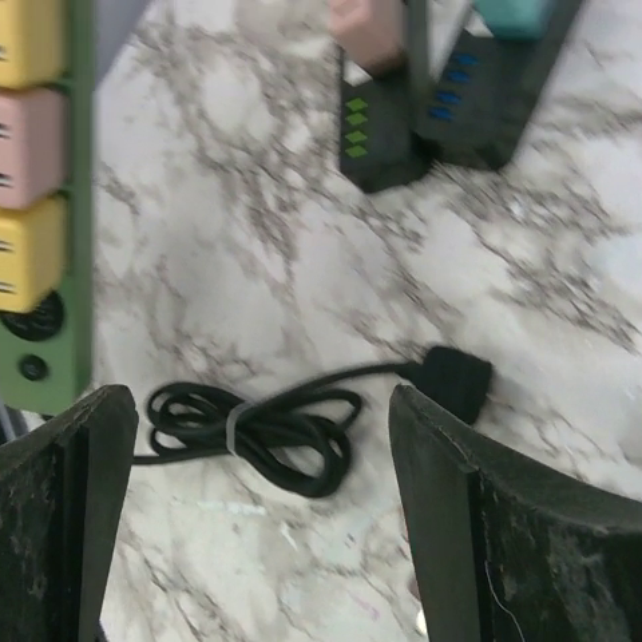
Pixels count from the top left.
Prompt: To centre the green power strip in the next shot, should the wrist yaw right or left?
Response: left

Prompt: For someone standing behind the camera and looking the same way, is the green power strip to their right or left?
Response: left

